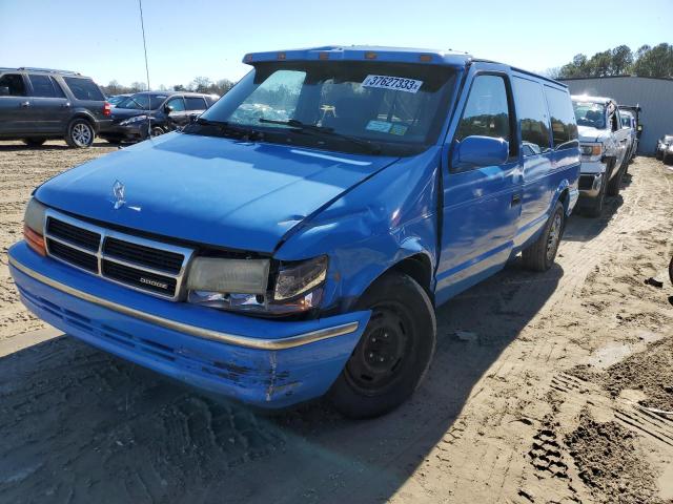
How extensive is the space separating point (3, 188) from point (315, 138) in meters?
7.10

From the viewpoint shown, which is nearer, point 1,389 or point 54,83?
point 1,389

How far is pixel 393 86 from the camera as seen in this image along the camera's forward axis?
136 inches

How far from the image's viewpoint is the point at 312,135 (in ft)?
11.1

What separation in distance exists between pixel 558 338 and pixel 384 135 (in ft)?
7.73

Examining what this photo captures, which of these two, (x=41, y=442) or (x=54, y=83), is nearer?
(x=41, y=442)

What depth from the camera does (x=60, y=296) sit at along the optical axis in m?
2.70

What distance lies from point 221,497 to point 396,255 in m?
1.42

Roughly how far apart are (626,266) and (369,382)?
16.4 feet

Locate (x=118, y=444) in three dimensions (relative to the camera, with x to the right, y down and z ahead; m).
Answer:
(-1.07, 0.95, 2.66)

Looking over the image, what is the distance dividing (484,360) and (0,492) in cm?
299

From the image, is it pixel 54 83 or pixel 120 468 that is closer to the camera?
pixel 120 468

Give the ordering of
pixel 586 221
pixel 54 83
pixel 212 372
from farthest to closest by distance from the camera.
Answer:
pixel 54 83, pixel 586 221, pixel 212 372

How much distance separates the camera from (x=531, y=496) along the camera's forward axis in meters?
2.58

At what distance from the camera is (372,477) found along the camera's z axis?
103 inches

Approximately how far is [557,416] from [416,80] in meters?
2.25

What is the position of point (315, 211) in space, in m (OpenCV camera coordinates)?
(-0.09, -0.18, 2.47)

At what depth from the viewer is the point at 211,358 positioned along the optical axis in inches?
90.2

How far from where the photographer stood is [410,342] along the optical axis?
10.2 feet

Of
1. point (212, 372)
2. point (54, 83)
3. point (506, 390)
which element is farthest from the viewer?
point (54, 83)

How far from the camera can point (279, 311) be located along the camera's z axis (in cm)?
233

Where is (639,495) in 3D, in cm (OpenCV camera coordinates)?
(147, 118, 264)

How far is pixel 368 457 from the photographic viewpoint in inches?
109
